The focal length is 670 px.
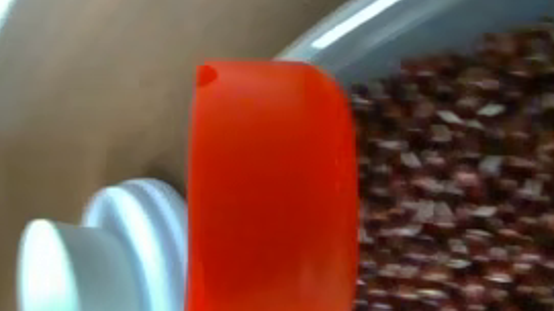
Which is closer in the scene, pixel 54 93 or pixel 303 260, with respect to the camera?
pixel 303 260

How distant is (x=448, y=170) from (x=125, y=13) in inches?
14.05

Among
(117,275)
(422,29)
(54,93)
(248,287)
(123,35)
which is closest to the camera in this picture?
(248,287)

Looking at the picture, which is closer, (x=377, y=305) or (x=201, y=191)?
(x=201, y=191)

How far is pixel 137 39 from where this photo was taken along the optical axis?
475 mm

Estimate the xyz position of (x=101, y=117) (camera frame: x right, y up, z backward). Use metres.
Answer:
(-0.146, 0.031, -0.537)

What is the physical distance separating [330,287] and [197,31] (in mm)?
304

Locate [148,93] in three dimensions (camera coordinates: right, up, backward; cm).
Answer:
(-9.2, 4.4, -46.4)

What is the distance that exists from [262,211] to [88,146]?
1.566 feet

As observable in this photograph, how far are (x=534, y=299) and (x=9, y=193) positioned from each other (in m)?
0.74

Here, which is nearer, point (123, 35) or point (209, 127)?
point (209, 127)

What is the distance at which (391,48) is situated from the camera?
0.19m

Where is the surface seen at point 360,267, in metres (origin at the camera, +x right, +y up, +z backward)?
(0.025, -0.035, -0.210)

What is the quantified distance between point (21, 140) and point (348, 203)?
2.283 ft

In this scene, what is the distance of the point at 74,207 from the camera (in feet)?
1.98

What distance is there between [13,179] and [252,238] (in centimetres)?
74.8

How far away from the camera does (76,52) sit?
58.3cm

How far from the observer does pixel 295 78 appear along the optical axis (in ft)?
0.43

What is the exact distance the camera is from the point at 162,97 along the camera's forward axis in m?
0.45

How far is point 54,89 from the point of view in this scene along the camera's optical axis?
63.8 centimetres

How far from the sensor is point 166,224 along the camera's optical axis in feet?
1.27

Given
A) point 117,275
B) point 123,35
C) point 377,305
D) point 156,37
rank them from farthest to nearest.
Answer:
point 123,35, point 156,37, point 117,275, point 377,305

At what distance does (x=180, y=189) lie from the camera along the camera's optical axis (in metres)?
0.43
